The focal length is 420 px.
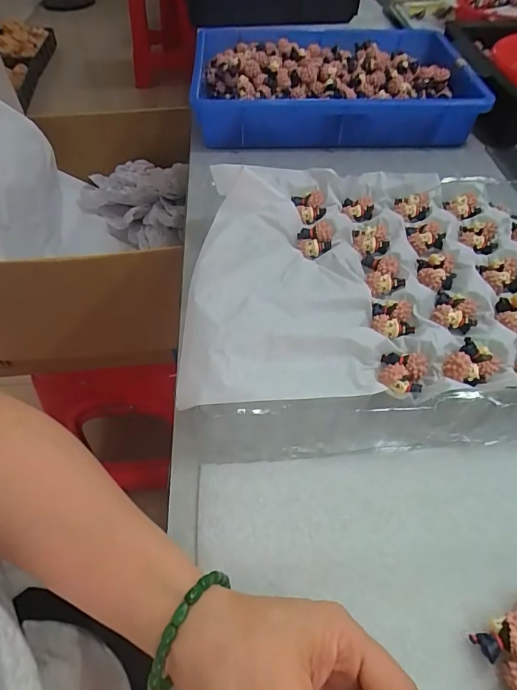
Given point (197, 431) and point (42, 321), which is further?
point (42, 321)

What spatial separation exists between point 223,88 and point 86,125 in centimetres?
31.3

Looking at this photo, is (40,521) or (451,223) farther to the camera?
(451,223)

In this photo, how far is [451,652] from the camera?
0.23m

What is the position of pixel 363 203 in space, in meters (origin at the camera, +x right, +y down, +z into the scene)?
(0.102, -0.138, 0.411)

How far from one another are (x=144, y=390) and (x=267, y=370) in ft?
1.66

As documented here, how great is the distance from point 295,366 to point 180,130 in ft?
2.08

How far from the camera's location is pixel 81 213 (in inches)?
30.78

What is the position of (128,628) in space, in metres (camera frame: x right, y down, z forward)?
(-0.066, 0.145, 0.216)

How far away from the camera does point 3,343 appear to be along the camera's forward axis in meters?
0.57

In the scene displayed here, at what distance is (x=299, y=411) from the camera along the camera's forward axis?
1.008 ft

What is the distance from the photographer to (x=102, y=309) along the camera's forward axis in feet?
1.74

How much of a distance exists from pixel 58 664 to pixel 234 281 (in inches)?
11.26

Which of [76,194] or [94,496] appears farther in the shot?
[76,194]

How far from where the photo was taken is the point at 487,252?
383 millimetres

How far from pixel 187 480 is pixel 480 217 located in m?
0.36

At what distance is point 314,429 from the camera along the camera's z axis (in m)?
0.30

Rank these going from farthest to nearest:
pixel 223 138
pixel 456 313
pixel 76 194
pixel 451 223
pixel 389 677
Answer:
pixel 76 194 → pixel 223 138 → pixel 451 223 → pixel 456 313 → pixel 389 677

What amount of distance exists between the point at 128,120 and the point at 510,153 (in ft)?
2.01

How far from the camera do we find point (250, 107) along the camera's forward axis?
507 mm

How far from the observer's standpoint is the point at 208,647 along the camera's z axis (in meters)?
0.18

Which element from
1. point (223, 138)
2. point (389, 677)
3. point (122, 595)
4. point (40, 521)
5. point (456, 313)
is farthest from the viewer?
point (223, 138)

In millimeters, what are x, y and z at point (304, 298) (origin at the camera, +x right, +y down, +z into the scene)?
(35, -36, 323)
